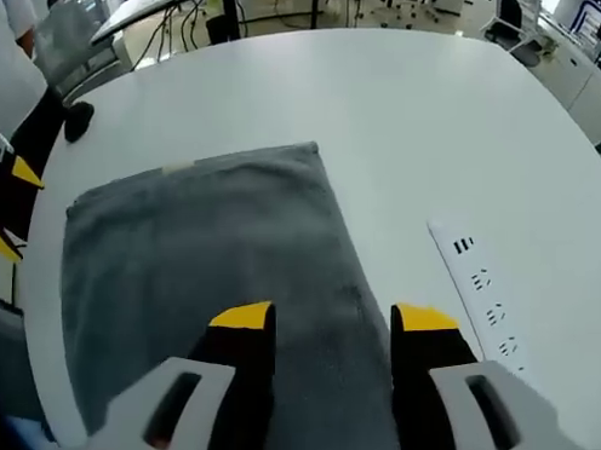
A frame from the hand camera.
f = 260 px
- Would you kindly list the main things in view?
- A dark grey cloth and a white power strip lie on a white table, with gripper fingers in front and chairs and cables in the background.
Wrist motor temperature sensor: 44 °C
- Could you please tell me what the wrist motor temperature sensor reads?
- 44 °C
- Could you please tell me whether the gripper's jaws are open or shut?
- Open
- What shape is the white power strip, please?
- A long, narrow rectangle
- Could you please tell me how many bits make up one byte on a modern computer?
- Eight bits
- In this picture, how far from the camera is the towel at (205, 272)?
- ~22 centimetres
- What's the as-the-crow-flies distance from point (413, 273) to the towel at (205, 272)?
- ~19 centimetres
